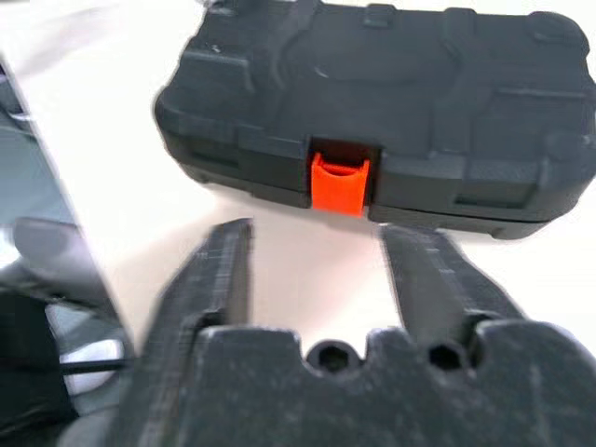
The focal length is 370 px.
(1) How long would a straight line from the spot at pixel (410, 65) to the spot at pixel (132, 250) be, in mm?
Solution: 201 mm.
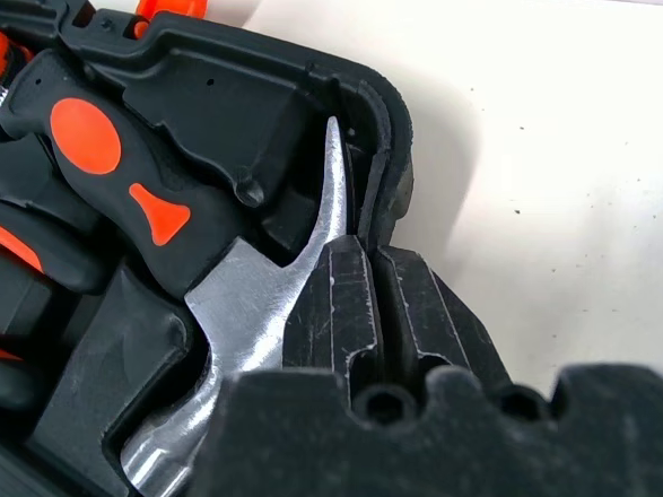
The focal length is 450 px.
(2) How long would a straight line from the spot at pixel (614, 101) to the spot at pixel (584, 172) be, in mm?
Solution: 24 mm.
